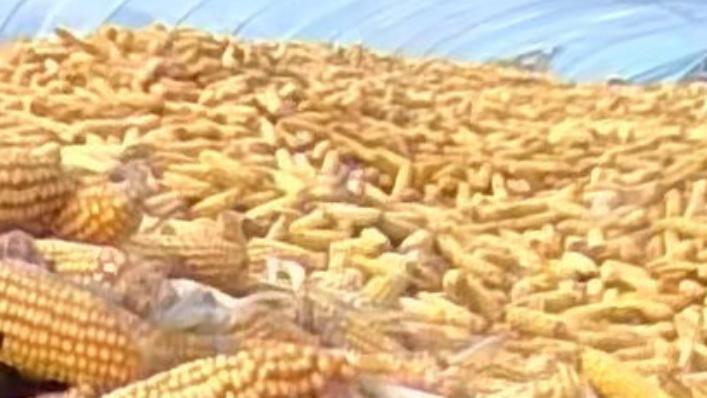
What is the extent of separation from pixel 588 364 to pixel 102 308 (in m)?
0.946

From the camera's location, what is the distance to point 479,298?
2770 mm

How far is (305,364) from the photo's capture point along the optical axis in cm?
55.9

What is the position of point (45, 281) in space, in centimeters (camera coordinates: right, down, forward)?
(-14.8, 3.9, 56.4)

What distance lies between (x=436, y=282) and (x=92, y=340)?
2.212 metres

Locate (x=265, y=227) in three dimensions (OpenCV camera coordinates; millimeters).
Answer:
(-203, 66, 2712)

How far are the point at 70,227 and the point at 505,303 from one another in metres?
2.266

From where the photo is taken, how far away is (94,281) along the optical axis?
0.581m

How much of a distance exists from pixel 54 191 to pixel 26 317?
0.465 feet

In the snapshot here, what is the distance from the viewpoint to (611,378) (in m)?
1.353

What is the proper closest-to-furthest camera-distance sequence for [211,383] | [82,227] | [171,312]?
[211,383] → [171,312] → [82,227]

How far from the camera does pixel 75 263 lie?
597mm

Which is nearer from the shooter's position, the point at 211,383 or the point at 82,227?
the point at 211,383

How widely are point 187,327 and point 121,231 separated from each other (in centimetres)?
8.8

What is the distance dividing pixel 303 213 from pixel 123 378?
2.246 metres

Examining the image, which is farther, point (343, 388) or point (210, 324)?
point (210, 324)

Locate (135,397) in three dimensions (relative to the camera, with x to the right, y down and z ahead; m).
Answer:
(-0.097, 0.088, 0.519)

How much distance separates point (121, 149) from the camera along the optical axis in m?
2.736

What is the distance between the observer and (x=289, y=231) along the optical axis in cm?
270.8

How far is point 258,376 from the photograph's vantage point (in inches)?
21.01

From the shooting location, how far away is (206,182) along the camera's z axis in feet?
9.205

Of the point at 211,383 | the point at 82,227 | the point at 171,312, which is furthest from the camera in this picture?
the point at 82,227
